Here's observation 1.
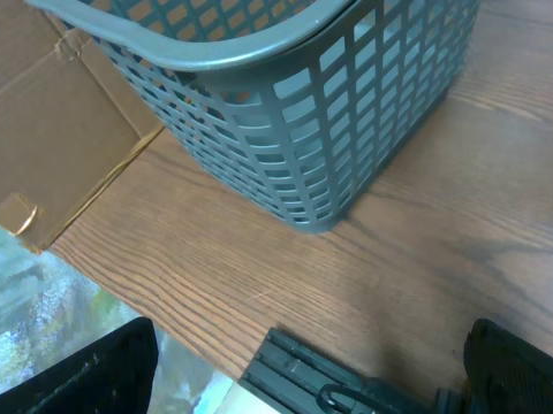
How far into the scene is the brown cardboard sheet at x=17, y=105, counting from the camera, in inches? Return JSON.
{"estimate_in": 18.1}
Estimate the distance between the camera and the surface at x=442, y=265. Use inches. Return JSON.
{"estimate_in": 15.0}
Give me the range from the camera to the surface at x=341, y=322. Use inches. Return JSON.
{"estimate_in": 14.9}
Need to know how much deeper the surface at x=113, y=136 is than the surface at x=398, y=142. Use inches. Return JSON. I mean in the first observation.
{"estimate_in": 5.0}
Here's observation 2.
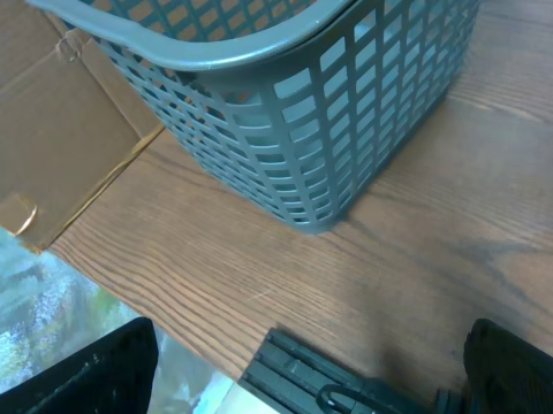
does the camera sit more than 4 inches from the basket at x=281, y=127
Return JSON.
{"estimate": true}
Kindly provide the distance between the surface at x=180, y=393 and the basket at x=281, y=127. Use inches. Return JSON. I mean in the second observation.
{"estimate_in": 38.3}
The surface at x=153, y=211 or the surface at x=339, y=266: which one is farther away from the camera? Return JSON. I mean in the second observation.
{"estimate": "surface at x=153, y=211"}
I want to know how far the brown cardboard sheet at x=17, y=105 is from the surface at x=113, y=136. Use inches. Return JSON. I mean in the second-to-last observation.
{"estimate_in": 4.9}
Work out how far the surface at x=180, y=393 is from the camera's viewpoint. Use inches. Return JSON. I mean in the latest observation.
{"estimate_in": 40.0}
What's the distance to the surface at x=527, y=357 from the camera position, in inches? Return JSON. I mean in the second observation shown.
{"estimate_in": 2.6}
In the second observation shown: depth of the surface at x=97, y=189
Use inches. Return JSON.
{"estimate_in": 22.8}
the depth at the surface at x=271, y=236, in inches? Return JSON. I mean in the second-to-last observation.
{"estimate_in": 18.1}
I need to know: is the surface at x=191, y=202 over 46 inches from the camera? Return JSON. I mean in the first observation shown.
{"estimate": false}
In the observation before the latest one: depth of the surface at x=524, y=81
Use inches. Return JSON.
{"estimate_in": 19.2}
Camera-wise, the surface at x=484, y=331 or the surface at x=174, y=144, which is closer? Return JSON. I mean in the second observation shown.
{"estimate": "surface at x=484, y=331"}
